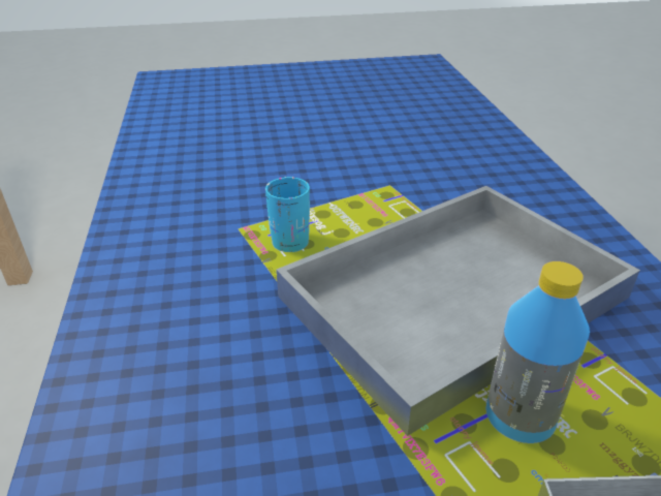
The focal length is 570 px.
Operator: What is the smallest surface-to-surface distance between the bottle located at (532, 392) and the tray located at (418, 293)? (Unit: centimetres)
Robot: 0.9 cm
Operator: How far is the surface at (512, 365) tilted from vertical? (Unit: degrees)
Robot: 0°
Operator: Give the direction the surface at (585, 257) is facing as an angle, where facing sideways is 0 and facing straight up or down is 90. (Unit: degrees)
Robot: 0°
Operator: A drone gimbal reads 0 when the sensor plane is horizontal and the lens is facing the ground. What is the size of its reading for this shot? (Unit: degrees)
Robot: 54°
